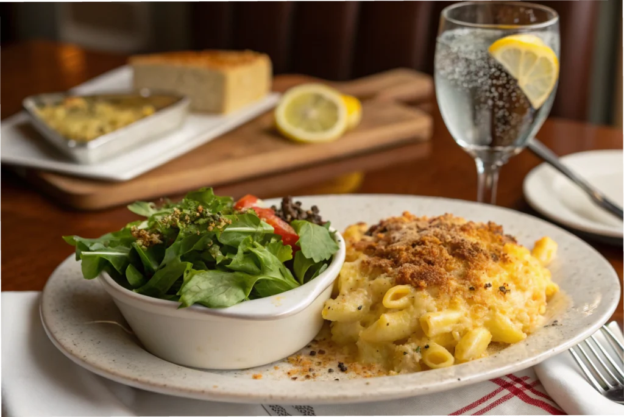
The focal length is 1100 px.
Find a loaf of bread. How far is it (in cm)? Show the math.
Position in the image: (207, 77)
Edge pixels: (134, 72), (270, 81)
Apparent size = sqrt((270 - 134)**2 + (81 - 72)**2) = 136 px
Real size ~ 14.3 cm
Distance = focal length * real size / apparent size = 1100 * 14.3 / 136 = 115.7 cm
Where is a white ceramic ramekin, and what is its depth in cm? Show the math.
Position in the image: (230, 324)
Edge pixels: (134, 332), (319, 315)
Apparent size = sqrt((319 - 134)**2 + (332 - 315)**2) = 186 px
Real size ~ 9.9 cm
Distance = focal length * real size / apparent size = 1100 * 9.9 / 186 = 58.5 cm
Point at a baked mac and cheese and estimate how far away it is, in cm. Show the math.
Position in the image: (437, 291)
Edge pixels: (324, 306), (549, 278)
Apparent size = sqrt((549 - 324)**2 + (306 - 278)**2) = 227 px
Real size ~ 12.6 cm
Distance = focal length * real size / apparent size = 1100 * 12.6 / 227 = 61.1 cm
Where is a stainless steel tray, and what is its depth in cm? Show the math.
Position in the image: (117, 136)
Edge pixels: (36, 130), (185, 116)
Apparent size = sqrt((185 - 36)**2 + (130 - 116)**2) = 150 px
Real size ~ 12.8 cm
Distance = focal length * real size / apparent size = 1100 * 12.8 / 150 = 93.9 cm
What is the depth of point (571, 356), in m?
0.61
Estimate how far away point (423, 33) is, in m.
1.36
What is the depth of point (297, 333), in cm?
60.2
